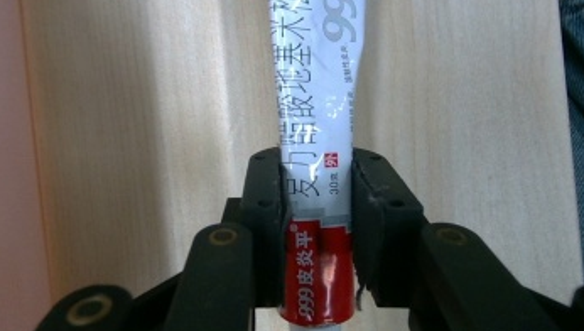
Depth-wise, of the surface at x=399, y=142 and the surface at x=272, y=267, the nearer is the surface at x=272, y=267.
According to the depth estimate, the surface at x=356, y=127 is 129 millimeters from the camera.
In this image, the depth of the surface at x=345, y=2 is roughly 86 millimeters.
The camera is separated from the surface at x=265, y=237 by 69 millimeters.
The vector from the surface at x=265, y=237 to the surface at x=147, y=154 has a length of 79 millimeters.
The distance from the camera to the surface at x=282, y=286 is 75 millimeters.
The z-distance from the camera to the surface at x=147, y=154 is 131 millimeters.
